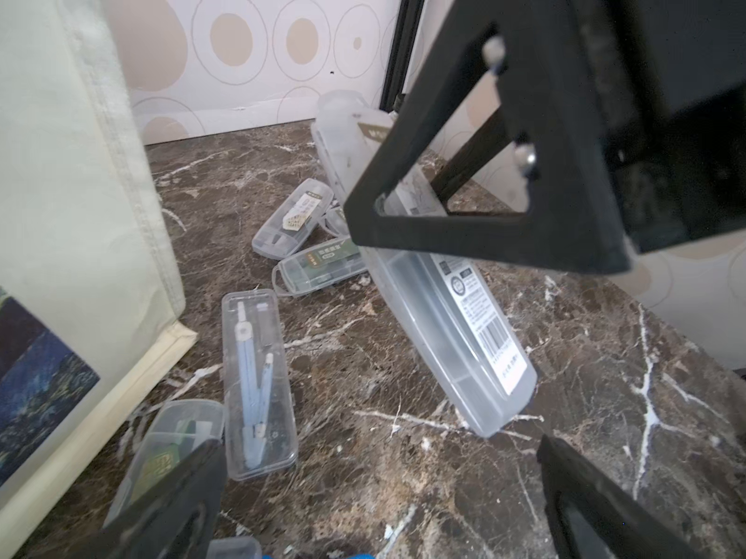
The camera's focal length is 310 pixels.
How far does the arm still need to advance before the fingertips are even with the white barcode label at <466, 288>? Report lengths in meters. No need to be exact.
Answer: 0.04
From the wrist camera view, is the white barcode label at <466, 288> on the gripper's left side?
Answer: No
